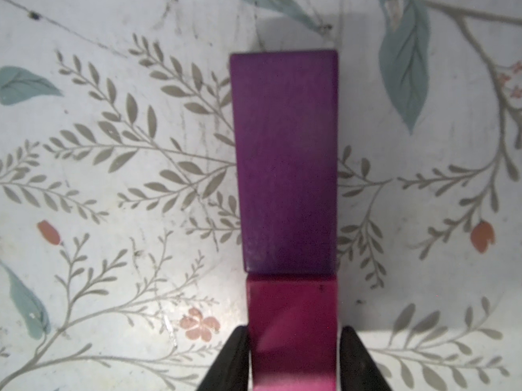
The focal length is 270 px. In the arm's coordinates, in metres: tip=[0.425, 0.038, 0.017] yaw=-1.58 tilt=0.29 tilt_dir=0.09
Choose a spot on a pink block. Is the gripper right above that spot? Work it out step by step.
Pink block: pixel (293, 306)
Going straight down, the gripper lands at: (298, 342)
Error right in the image ≈ -0.001 m
Error up in the image ≈ 0.018 m
Image right, in the arm's axes = (cos(yaw), sin(yaw)) = (cos(-1.58), sin(-1.58)) = (-0.009, -1.000)
Image up, in the arm's axes = (-sin(yaw), cos(yaw)) = (1.000, -0.009)
Move = error right × image right + error up × image up = -0.001 × (-0.009, -1.000) + 0.018 × (1.000, -0.009) = (0.018, 0.001) m
Goal = tip + move = (0.425, 0.038) + (0.018, 0.001) = (0.443, 0.039) m
Distance to move = √(0.018² + 0.001²) = 0.018 m
Lined up (within 0.02 m)? 0.018 < 0.02, so yes
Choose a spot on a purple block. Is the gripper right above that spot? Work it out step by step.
Purple block: pixel (285, 164)
Going straight down, the gripper lands at: (298, 342)
Error right in the image ≈ -0.004 m
Error up in the image ≈ 0.060 m
Image right, in the arm's axes = (cos(yaw), sin(yaw)) = (cos(-1.58), sin(-1.58)) = (-0.009, -1.000)
Image up, in the arm's axes = (-sin(yaw), cos(yaw)) = (1.000, -0.009)
Move = error right × image right + error up × image up = -0.004 × (-0.009, -1.000) + 0.060 × (1.000, -0.009) = (0.060, 0.003) m
Goal = tip + move = (0.425, 0.038) + (0.060, 0.003) = (0.485, 0.041) m
Distance to move = √(0.060² + 0.003²) = 0.060 m
Lined up (within 0.02 m)? 0.060 ≥ 0.02, so no
